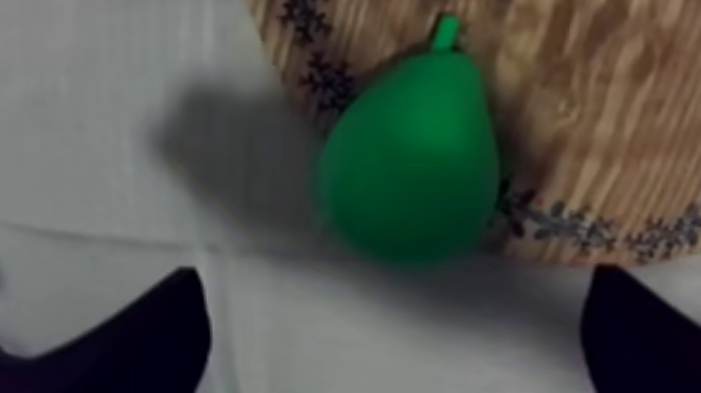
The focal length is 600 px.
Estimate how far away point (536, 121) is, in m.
0.243
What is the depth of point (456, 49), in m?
0.239
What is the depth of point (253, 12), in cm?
23.7
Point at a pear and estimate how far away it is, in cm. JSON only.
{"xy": [407, 168], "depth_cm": 18.8}
